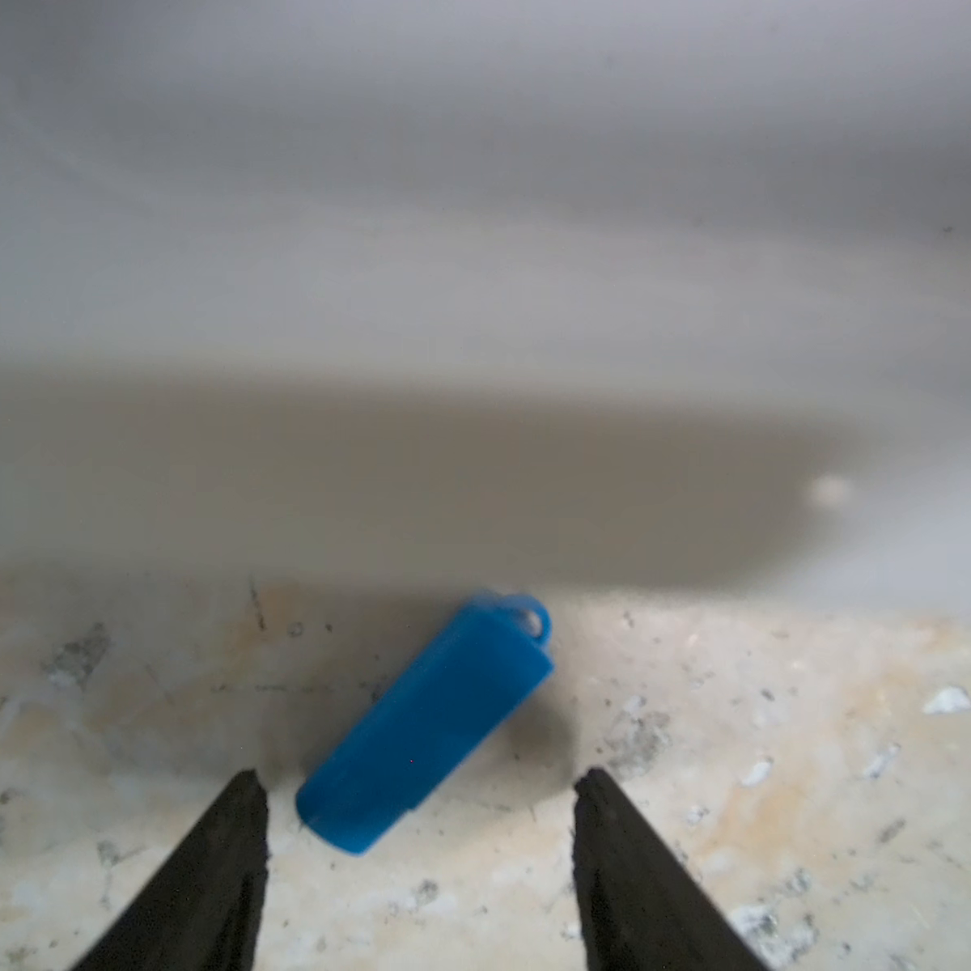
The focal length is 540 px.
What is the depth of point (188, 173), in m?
0.07
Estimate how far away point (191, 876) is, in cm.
6.8
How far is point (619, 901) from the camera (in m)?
0.08
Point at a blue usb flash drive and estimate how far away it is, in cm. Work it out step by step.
Location: (484, 662)
Edge pixels: (322, 836), (541, 603)
Size in pixels = √((541 − 322)² + (836 − 603)²) = 320 px
Physical size ≈ 5.4 cm
Distance from the camera = focal length × physical size ÷ size in pixels = 540 × 5.4 ÷ 320 = 9.1 cm
